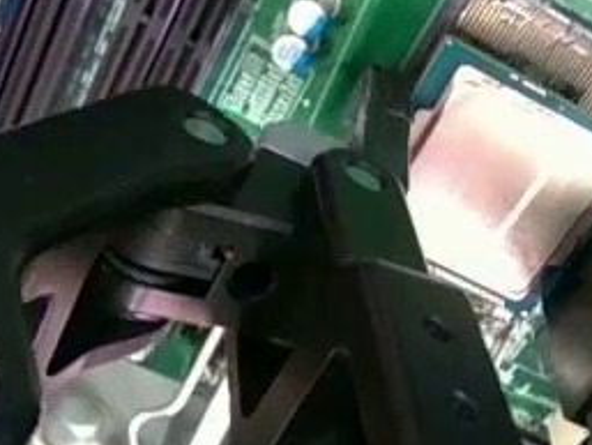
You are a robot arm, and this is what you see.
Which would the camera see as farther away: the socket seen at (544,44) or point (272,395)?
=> The socket seen at (544,44).
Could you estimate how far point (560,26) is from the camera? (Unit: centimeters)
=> 14.8 cm.
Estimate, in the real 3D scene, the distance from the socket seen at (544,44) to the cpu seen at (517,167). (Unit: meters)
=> 0.022 m.
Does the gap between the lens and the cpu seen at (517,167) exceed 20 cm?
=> Nope.
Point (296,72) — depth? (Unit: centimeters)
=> 16.0 cm.
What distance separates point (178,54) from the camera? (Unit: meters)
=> 0.158 m.
